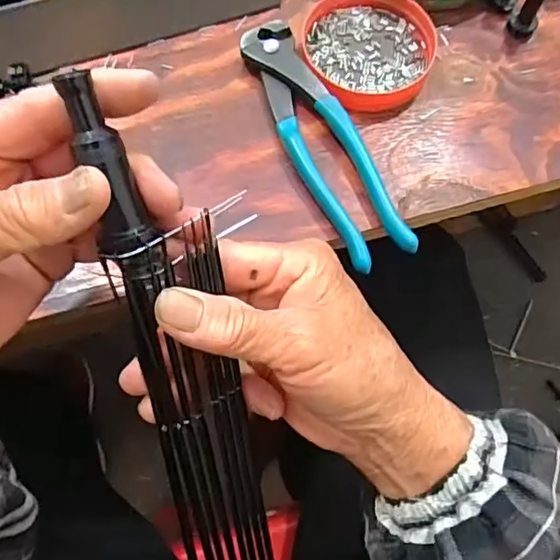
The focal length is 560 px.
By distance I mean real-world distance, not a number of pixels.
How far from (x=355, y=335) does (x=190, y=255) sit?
0.074 meters

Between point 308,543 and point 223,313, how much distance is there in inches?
13.03

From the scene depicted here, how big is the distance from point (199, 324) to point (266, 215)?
0.114 m

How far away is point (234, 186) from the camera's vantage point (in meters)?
0.324

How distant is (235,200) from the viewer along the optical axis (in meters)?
0.318

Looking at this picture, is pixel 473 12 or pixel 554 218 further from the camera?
pixel 554 218

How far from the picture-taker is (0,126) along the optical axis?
201 millimetres

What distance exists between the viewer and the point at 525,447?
239mm

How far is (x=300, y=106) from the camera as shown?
0.339 m

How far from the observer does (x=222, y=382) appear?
24.7cm

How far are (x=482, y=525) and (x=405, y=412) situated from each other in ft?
0.175

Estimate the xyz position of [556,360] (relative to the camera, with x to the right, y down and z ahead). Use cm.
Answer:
(55.8, 16.3, 111.4)

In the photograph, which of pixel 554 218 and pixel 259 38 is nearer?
pixel 259 38

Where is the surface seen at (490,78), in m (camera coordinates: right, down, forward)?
(0.133, -0.128, 0.352)

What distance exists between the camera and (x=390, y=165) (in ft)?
1.082

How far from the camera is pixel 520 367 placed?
1.089m

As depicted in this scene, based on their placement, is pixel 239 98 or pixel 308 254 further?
pixel 239 98

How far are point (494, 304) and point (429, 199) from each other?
953 millimetres

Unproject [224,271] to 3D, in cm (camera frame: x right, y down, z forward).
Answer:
(-2.3, -0.3, 23.3)

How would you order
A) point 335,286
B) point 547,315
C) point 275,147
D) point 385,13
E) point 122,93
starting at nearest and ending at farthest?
point 122,93
point 335,286
point 275,147
point 385,13
point 547,315

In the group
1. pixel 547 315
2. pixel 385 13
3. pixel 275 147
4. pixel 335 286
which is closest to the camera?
pixel 335 286

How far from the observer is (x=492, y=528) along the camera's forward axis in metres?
0.221

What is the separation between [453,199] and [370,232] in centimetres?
5.4
